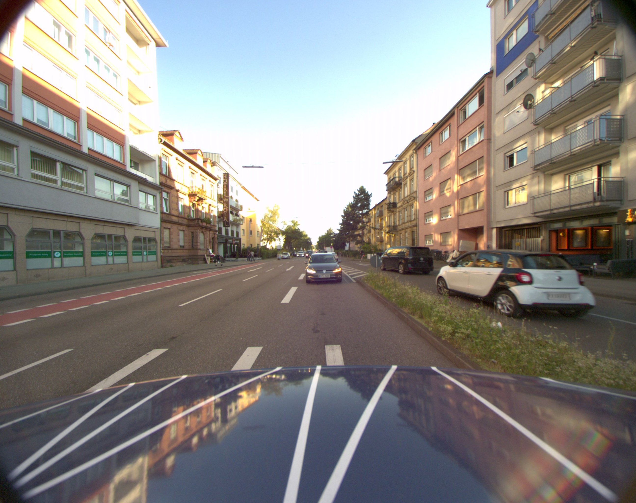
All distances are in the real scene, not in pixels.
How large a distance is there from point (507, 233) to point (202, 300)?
2123 cm

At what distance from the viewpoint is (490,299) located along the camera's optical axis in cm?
543

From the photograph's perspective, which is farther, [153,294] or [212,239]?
[212,239]

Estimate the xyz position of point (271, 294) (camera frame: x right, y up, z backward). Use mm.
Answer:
(-1932, -1620, -8928)

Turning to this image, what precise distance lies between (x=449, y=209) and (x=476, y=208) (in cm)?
473

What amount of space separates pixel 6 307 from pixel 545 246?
86.8ft

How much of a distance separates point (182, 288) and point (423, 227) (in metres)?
28.5

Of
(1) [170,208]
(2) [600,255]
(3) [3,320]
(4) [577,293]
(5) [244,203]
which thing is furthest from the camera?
(5) [244,203]

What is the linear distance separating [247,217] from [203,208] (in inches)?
730

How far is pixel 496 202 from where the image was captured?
17458mm

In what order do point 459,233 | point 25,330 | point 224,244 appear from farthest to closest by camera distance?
1. point 224,244
2. point 459,233
3. point 25,330

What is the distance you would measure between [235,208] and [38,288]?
107ft

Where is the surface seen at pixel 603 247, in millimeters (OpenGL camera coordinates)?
(17641, 412, -13867)

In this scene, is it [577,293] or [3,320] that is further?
[3,320]

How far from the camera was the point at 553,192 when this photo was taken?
45.3 ft

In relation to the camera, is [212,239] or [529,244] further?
[212,239]

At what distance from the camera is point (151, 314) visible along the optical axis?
255 inches

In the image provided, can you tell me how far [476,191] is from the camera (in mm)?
19436

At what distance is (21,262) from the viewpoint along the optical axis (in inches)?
460

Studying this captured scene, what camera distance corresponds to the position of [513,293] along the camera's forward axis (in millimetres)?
4809

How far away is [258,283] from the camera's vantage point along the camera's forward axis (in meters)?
12.2

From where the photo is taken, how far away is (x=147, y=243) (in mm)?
20638

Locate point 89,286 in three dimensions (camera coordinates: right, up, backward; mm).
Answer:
(-12593, -1765, -12230)
